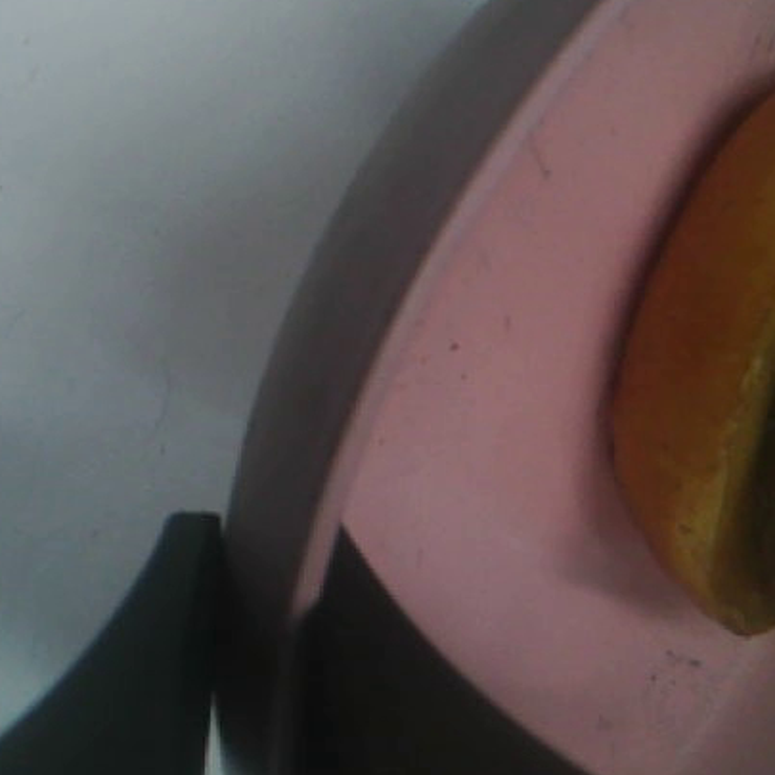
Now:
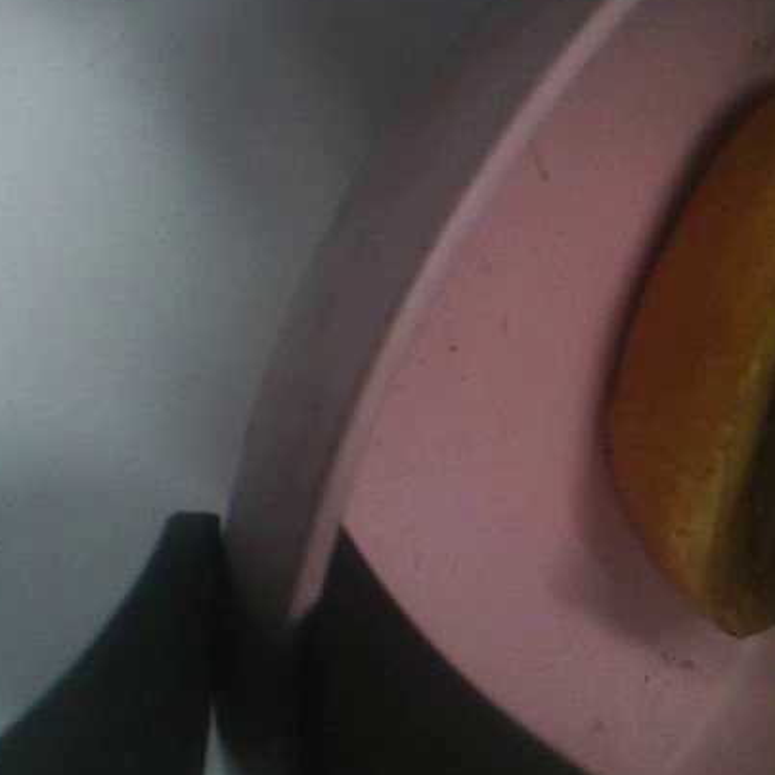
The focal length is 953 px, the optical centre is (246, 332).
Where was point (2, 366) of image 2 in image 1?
[336, 51]
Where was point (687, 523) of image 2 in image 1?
moved
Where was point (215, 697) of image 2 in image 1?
on the gripper
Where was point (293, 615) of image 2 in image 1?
on the gripper
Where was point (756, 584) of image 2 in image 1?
moved
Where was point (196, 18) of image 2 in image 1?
out of view
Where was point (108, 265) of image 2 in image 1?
out of view
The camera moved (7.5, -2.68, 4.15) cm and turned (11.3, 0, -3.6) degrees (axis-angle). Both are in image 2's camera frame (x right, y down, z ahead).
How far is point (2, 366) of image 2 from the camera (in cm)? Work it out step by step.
Match in image 1: (336, 51)
Lens distortion: small
With the camera's turn undone = (336, 51) rotated by (-11.3, 0, 3.6) degrees = (344, 252)
Shift in x = 344 - 2 = 342 px
Pixels from centre = 344 - 246 = 98 px
Depth = (focal length · move right - pixels from centre · move ahead) / shift = (953 · 7.5 - 98 · 4.15) / 342 = (7147.5 - 406.7) / 342 = 6740.8 / 342 = 19.7 cm
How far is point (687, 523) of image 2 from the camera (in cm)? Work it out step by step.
Match in image 1: it moved, so can't triangulate
Depth by eye ≈ 14.0 cm
